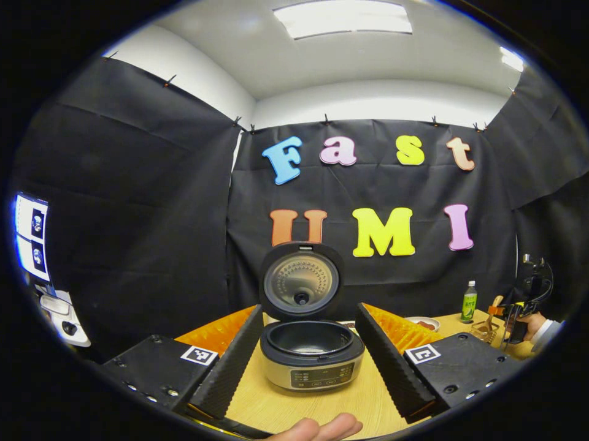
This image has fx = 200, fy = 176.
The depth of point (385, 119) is 108.5 cm.
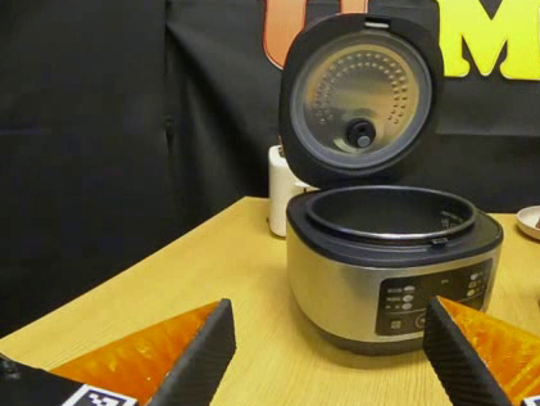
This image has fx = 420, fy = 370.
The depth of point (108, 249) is 96.8 cm.
